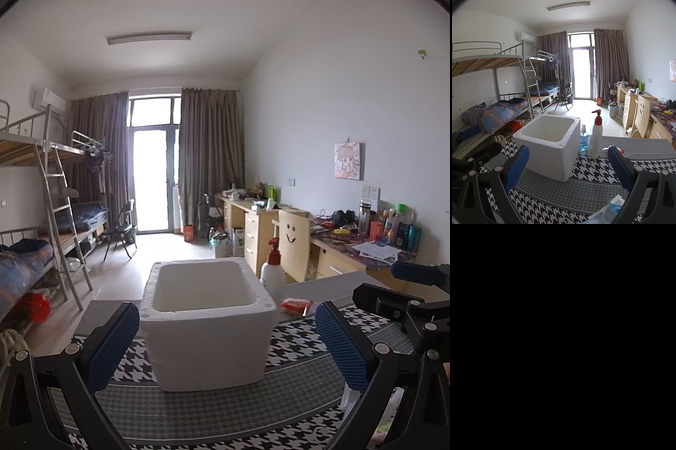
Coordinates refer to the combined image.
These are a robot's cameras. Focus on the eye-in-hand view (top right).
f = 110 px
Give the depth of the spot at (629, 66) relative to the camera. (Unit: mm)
2915 mm from the camera.
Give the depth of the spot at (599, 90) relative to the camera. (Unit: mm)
3535 mm from the camera.
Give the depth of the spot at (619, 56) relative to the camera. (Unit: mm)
2943 mm from the camera.
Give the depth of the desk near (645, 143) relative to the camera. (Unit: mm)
417 mm from the camera.
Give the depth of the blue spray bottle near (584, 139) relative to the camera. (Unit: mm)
422 mm from the camera.
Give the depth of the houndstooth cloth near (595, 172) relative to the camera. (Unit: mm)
323 mm from the camera.
